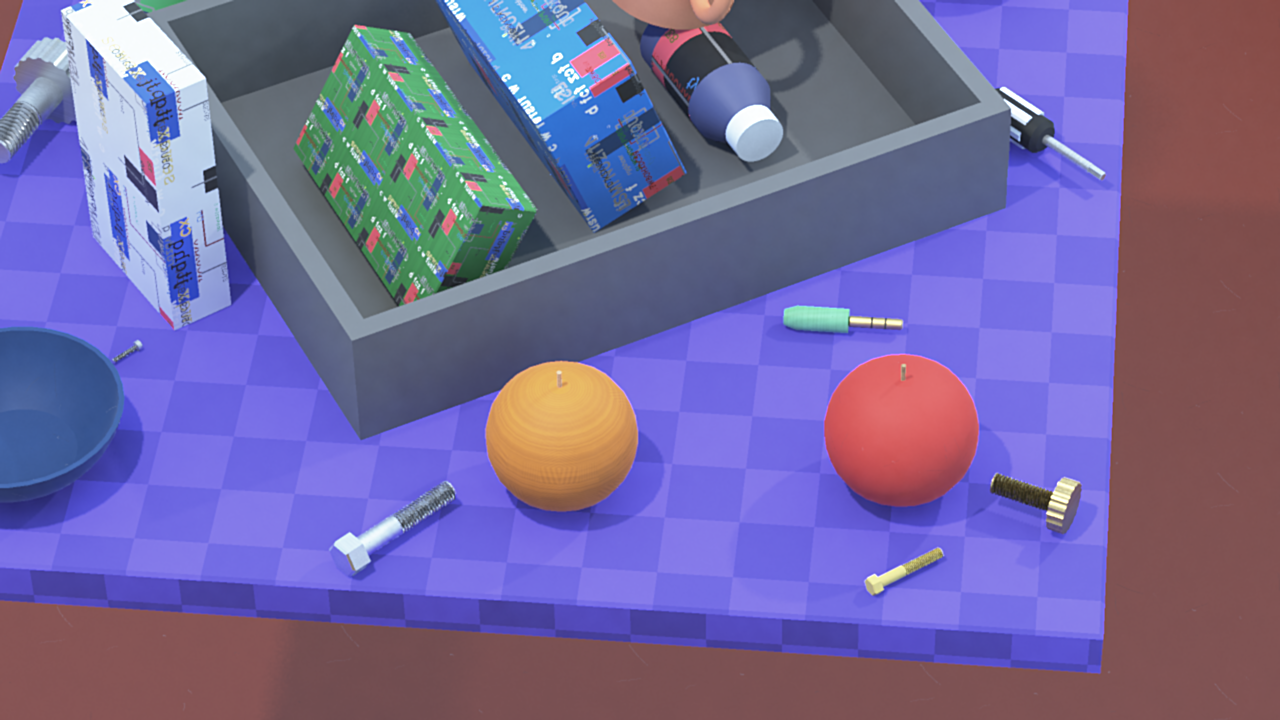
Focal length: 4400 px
[request] Tell me how far it is between the bolt at pixel 901,571 and point 1083,321. Report lengths in metres.
[reply] 0.22
[request] quick q: the bolt at pixel 901,571 under 4 metres from the cam?
[reply] Yes
[request] If you measured straight from point 258,34 to the box at pixel 148,158 with a ruler, what would you get, in metres?
[reply] 0.22
[request] Depth to the plug at pixel 834,320, please. Report lengths in metres.
[reply] 2.41
[request] If I drew a straight line from the plug at pixel 834,320 to point 802,15, how long would it be, in metres?
[reply] 0.27
[request] Say the depth of the box at pixel 148,158. Report lengths in metres.
[reply] 2.35
